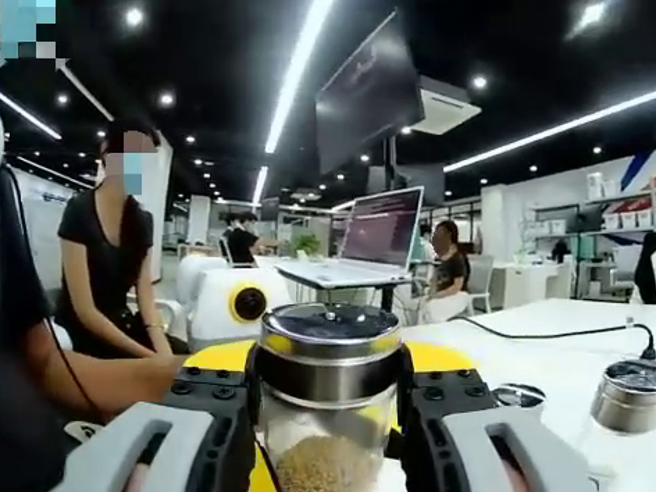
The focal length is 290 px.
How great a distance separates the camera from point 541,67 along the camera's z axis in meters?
2.12

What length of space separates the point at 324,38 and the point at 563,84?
9.497 feet

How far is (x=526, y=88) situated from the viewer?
2.57 metres

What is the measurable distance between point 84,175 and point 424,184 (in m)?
6.01

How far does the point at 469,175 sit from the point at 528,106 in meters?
2.47

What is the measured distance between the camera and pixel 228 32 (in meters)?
2.23

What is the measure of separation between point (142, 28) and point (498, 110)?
4.50 meters

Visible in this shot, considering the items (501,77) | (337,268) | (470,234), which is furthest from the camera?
(470,234)

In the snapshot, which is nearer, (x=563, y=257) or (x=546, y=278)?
(x=546, y=278)

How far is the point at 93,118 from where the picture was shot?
11.910 ft

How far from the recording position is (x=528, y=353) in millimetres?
426

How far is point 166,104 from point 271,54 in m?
2.14

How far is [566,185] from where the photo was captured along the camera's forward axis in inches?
156.01

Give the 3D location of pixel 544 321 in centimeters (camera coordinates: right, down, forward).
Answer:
(58.2, 22.5, 62.3)

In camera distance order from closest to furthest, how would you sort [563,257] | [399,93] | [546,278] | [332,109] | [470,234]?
1. [399,93]
2. [332,109]
3. [546,278]
4. [563,257]
5. [470,234]

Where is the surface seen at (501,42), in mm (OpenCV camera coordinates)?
(1710, -1925, 1969)

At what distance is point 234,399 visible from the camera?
6.9cm

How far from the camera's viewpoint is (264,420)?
0.328 ft

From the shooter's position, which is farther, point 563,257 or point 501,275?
point 563,257

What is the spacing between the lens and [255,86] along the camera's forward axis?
128.79 inches

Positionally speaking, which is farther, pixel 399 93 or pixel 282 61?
pixel 282 61

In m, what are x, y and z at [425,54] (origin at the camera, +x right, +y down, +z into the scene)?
(1.021, -1.938, 2.428)

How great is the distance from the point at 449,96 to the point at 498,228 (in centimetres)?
327.0
